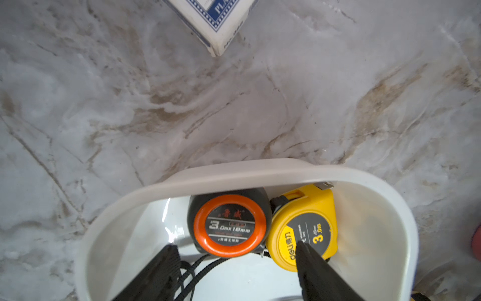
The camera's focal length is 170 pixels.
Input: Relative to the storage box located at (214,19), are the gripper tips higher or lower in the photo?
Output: Lower
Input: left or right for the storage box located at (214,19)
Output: Left
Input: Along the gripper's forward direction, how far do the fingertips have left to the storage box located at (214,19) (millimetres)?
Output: 55 mm
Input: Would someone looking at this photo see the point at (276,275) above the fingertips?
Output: No
